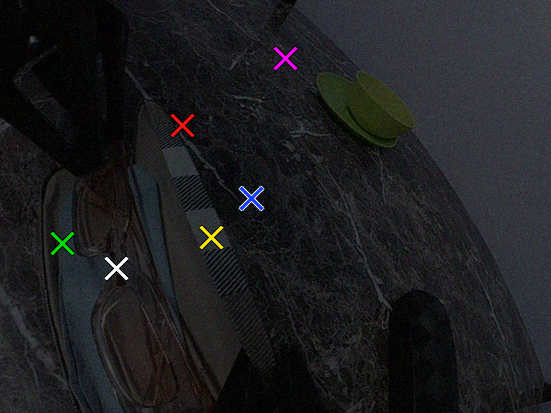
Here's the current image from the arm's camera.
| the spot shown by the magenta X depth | 415 mm |
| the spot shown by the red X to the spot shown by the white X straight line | 146 mm |
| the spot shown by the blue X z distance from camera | 230 mm |
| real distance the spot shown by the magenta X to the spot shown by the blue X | 293 mm |
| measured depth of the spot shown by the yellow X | 96 mm |
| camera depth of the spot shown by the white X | 127 mm |
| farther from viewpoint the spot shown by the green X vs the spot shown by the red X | The spot shown by the red X |
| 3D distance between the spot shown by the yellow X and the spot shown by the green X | 97 mm |
